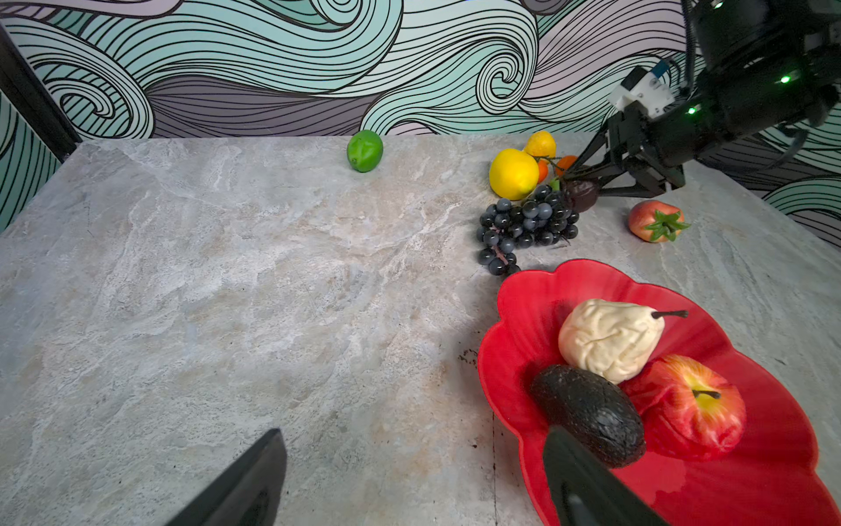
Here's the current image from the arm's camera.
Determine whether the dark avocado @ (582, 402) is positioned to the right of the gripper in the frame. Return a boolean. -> true
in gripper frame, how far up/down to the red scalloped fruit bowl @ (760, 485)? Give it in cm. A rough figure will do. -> The up/down move of the end effector in its own frame that lines it up with the red scalloped fruit bowl @ (760, 485) is 14 cm down.
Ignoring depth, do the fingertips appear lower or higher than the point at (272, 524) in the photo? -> The fingertips are higher in the photo.
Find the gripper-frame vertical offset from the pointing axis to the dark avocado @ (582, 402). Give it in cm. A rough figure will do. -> The up/down offset of the dark avocado @ (582, 402) from the tool axis, in the tool frame, is 10 cm down.
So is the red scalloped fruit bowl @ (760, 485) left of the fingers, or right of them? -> It's right for the red scalloped fruit bowl @ (760, 485).
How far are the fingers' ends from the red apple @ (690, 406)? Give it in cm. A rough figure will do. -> I'd put it at 23 cm.
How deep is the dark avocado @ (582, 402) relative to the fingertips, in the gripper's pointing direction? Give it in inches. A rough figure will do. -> It's 4 in.
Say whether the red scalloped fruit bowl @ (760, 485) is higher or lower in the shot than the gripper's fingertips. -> The red scalloped fruit bowl @ (760, 485) is lower in the shot.
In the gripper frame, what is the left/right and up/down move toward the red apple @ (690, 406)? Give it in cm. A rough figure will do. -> Aligning the claw with the red apple @ (690, 406) in the gripper's own frame takes 20 cm right and 9 cm down.
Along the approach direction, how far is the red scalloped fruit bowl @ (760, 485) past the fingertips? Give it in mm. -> Close to 64 mm.
